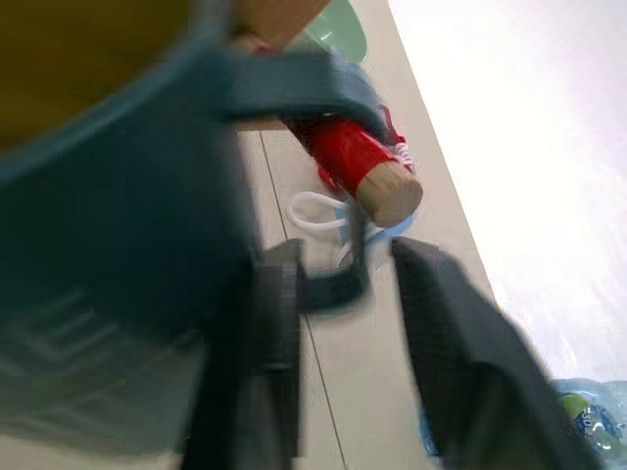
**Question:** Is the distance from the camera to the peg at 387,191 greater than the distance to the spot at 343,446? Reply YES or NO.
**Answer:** NO

